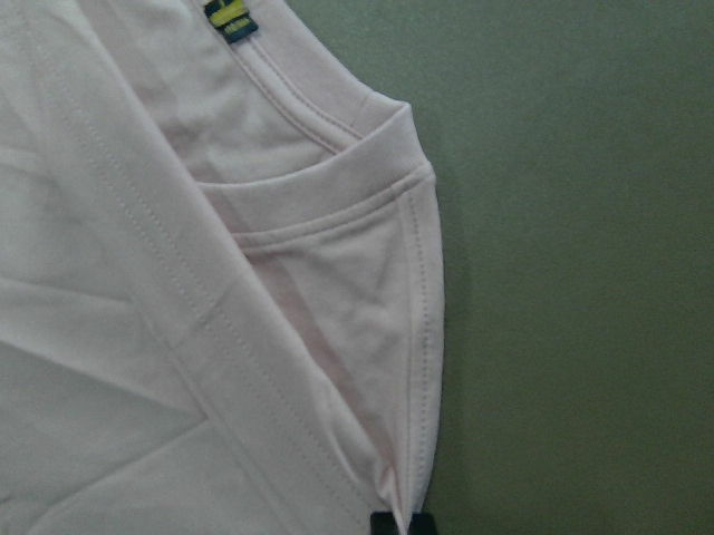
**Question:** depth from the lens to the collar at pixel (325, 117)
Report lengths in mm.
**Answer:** 164 mm

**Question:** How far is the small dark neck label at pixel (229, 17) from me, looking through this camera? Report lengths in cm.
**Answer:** 16.9 cm

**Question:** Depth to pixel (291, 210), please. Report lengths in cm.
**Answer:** 16.2 cm

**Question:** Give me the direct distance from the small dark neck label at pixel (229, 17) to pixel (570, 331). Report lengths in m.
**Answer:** 0.147 m

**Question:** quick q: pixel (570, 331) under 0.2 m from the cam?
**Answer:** yes

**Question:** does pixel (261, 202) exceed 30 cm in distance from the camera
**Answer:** no

